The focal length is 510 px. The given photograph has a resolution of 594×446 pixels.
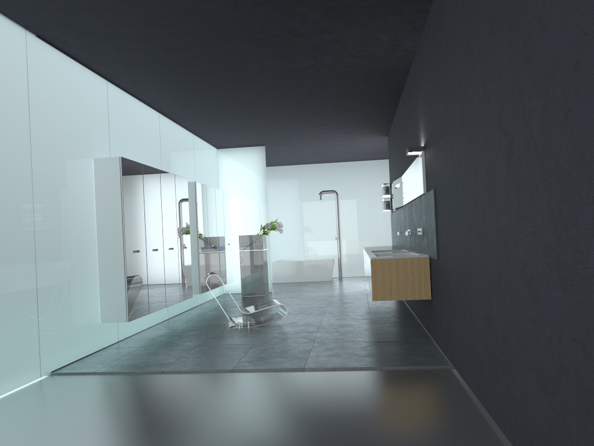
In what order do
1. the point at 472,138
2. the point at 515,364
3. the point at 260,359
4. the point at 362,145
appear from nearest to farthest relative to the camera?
the point at 515,364 → the point at 472,138 → the point at 260,359 → the point at 362,145

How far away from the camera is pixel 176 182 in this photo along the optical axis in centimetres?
900

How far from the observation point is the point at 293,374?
5.29 metres

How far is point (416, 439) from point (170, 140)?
789cm

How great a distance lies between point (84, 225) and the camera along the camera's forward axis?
6.64 metres

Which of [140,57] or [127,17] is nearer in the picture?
[127,17]

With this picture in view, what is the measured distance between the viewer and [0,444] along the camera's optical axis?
12.3ft

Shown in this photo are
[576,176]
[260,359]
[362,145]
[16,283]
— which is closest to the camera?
[576,176]

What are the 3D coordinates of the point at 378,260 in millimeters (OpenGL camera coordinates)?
(1036, -333, -6535)

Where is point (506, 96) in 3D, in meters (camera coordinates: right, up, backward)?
(1.24, 0.82, -3.04)

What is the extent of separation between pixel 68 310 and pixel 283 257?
36.5 feet

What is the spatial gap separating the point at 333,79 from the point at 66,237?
14.7 feet

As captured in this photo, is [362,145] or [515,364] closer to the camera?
[515,364]

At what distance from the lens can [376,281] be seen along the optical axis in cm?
654

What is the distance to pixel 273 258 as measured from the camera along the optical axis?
17089 millimetres

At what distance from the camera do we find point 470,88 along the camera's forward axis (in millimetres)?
3910

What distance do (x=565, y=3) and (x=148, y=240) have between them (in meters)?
6.53

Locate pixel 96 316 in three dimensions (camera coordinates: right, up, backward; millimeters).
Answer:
(-2660, -1094, -6825)

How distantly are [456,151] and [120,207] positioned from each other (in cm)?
446

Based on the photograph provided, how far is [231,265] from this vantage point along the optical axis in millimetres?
12696

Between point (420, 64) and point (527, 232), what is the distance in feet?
14.1

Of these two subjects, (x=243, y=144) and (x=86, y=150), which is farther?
(x=243, y=144)

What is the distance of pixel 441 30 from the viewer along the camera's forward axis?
16.3 feet
